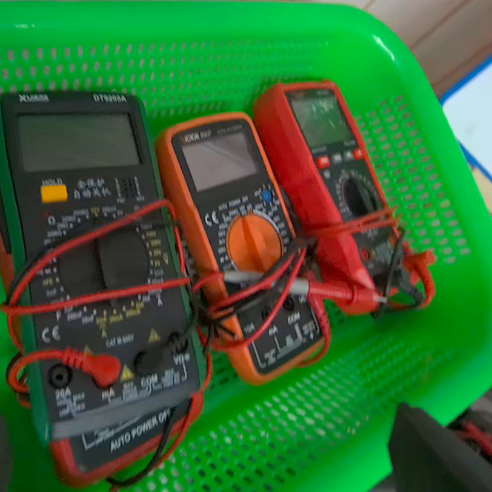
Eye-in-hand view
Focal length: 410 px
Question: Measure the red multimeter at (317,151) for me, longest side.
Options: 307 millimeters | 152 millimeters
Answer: 152 millimeters

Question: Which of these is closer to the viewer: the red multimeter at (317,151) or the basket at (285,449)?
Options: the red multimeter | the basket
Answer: the basket

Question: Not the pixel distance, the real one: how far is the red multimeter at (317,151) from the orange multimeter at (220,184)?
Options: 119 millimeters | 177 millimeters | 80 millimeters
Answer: 80 millimeters

